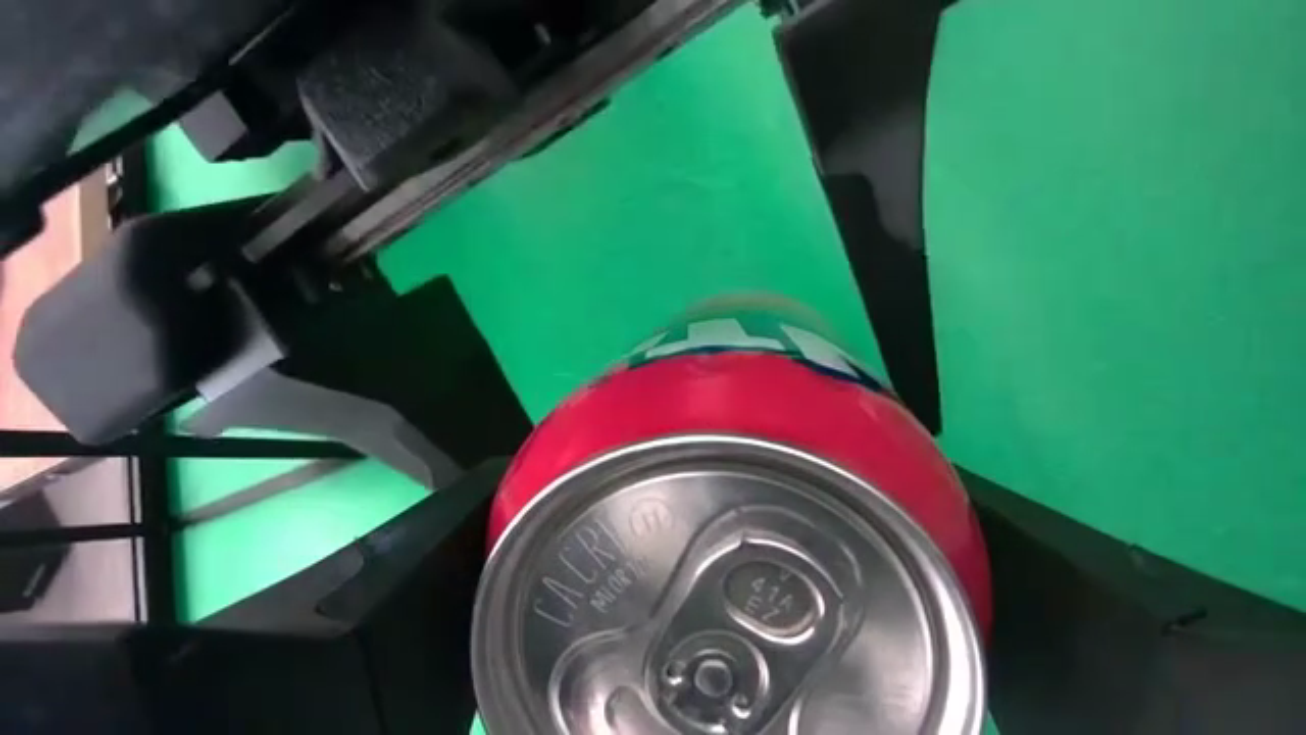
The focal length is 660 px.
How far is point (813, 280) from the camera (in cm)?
31.1
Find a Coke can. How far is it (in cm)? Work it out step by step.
Location: (737, 574)
Edge pixels: (492, 516), (972, 516)
Span in the image = 972 − 492 = 480 px
Physical span ≈ 5.4 cm
Depth = focal length × physical span / span in the image = 660 × 5.4 / 480 = 7.4 cm
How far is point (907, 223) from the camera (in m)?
0.10
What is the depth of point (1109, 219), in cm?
26.4
